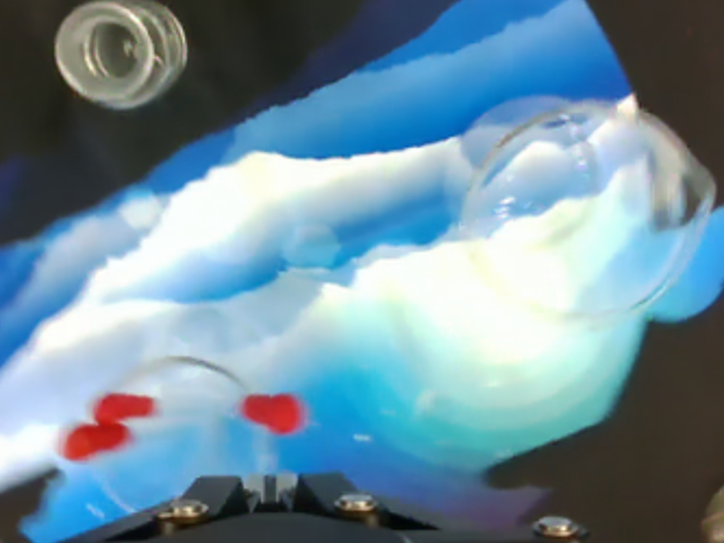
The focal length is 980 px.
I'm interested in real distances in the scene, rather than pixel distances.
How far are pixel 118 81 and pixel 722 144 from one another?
267 millimetres

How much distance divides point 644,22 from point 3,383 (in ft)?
1.111

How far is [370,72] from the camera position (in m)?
0.436

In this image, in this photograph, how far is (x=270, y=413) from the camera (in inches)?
18.64

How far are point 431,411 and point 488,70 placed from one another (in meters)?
0.163

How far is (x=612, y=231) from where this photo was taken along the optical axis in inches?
18.04

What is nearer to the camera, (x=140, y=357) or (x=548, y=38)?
(x=548, y=38)

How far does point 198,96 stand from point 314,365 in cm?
13.8

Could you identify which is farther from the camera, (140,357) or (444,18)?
(140,357)

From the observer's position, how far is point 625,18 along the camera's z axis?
436 millimetres

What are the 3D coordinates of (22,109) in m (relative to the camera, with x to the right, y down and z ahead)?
(-0.153, -0.073, 0.432)

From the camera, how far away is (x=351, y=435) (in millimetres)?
479

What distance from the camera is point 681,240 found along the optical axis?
18.15 inches

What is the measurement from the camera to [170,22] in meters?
0.416

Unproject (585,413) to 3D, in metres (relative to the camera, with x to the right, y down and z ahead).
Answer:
(0.106, 0.067, 0.481)

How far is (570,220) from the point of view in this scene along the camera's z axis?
45.6 cm

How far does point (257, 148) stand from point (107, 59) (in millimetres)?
96

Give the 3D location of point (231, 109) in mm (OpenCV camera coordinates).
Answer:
(-59, -73, 437)

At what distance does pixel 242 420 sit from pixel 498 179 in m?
0.167

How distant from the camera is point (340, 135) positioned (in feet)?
1.449

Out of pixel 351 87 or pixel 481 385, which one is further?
pixel 481 385
